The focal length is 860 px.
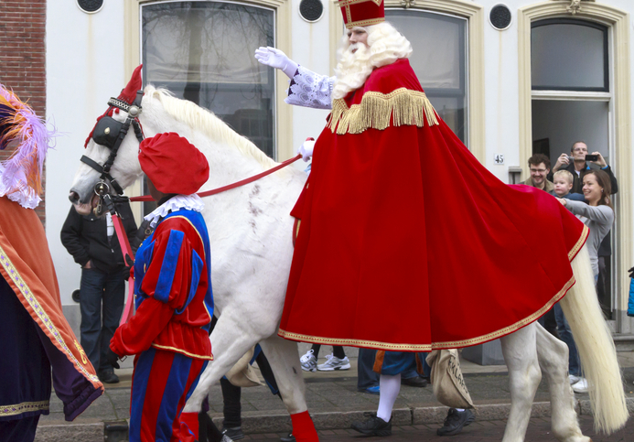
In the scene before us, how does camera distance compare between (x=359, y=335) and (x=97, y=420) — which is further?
(x=97, y=420)

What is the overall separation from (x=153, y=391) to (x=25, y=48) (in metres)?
6.56

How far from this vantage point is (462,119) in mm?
10703

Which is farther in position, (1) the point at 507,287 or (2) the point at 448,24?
(2) the point at 448,24

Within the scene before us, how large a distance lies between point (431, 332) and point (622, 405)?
1.48m

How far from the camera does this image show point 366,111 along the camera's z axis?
468 centimetres

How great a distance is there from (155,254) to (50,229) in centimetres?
601

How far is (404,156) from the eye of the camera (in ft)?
15.2

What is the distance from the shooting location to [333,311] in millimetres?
4598

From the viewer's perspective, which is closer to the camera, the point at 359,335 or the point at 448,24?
the point at 359,335

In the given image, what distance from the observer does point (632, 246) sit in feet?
35.8

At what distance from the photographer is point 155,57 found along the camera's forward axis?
976 cm

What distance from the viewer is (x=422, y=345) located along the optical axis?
15.0ft

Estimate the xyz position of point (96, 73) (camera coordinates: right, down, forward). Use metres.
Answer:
(-2.41, -1.61, 9.28)

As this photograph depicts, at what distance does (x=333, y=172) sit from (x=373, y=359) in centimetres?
317

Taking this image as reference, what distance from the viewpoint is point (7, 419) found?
279 cm

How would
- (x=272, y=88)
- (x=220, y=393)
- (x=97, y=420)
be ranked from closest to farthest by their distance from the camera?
1. (x=97, y=420)
2. (x=220, y=393)
3. (x=272, y=88)

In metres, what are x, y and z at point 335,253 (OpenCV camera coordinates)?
(0.10, 0.17, 4.60)

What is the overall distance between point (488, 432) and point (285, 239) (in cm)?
275

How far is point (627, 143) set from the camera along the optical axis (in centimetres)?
1099

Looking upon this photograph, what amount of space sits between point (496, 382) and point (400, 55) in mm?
4378

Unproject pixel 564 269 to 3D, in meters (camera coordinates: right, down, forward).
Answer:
(1.44, 0.28, 5.09)

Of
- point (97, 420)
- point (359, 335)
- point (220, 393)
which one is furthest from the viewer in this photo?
point (220, 393)
